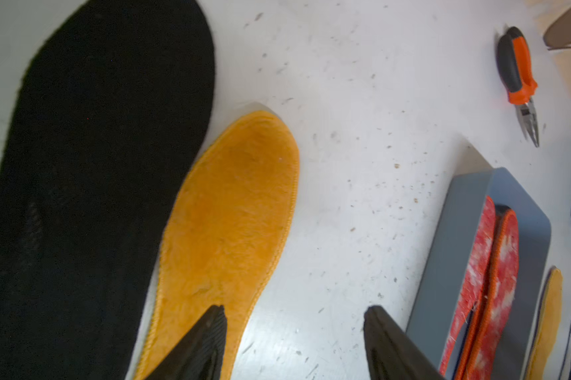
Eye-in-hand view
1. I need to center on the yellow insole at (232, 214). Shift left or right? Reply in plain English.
Relative to the end effector, the yellow insole at (232, 214) falls on the left.
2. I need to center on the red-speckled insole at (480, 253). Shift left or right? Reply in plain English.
Relative to the end effector, the red-speckled insole at (480, 253) falls on the right.
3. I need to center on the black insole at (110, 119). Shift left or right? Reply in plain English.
Relative to the end effector, the black insole at (110, 119) falls on the left.
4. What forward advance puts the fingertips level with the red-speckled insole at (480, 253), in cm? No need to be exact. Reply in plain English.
Measured along the approach axis, the fingertips are short of the red-speckled insole at (480, 253) by 14 centimeters.
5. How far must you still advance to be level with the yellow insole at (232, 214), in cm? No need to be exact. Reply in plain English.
The fingertips would draw even with the yellow insole at (232, 214) after a forward move of 6 centimeters.
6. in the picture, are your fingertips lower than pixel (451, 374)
No.
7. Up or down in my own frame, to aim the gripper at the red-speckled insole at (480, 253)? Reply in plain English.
For pointing at the red-speckled insole at (480, 253), the required vertical shift in the gripper's frame is down.
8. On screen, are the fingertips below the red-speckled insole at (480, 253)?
Yes.
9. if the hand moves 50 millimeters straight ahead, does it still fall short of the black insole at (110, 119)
Yes.
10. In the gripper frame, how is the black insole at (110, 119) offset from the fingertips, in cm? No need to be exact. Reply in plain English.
Using the gripper's own axes, the move from the fingertips to the black insole at (110, 119) is 10 centimeters to the left, 7 centimeters up and 6 centimeters forward.
